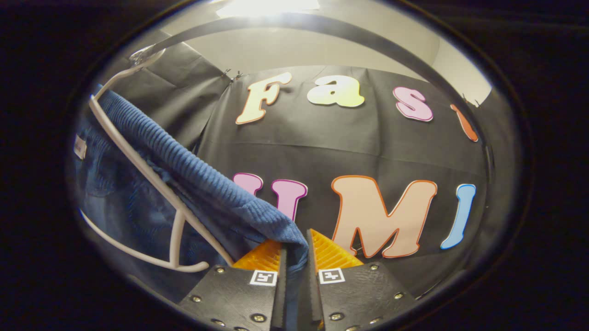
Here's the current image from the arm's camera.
[request] Quick one: depth of point (259, 116)? I need it in millimeters.
[reply] 583
[request] Quick one: depth of point (278, 107)? I need it in millimeters.
[reply] 573
[request] Quick one: depth of point (337, 215)? I need it in millimeters.
[reply] 374
[request] Quick one: depth of point (269, 239)? I need it in millimeters.
[reply] 114
[request] Quick one: depth of point (265, 265)? I need it in millimeters.
[reply] 75
[request] Quick one: depth of point (241, 140)? I need it in millimeters.
[reply] 572
[request] Give me the range from the camera to point (239, 202). I need it in millimeters.
[reply] 100
[request] What's the spatial distance between point (269, 239) and point (241, 140)? I need it in millimeters.
[reply] 541
